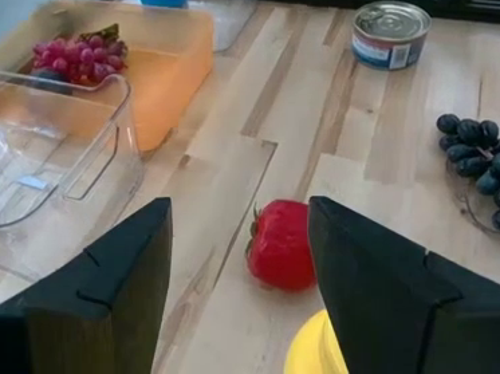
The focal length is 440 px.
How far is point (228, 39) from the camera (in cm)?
59.6
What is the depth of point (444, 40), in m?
0.536
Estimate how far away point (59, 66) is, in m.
0.522
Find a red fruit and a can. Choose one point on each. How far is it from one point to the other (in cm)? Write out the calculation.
Red fruit: at (278, 247), depth ~ 30.6 cm
Can: at (392, 23), depth ~ 50.5 cm
Offset across the image ~ 26.9 cm
Depth offset = 50.5 - 30.6 = 19.9 cm
Straight-line distance = sqrt(offset across the image**2 + depth offset**2) = sqrt(26.9**2 + 19.9**2) = 33.5 cm
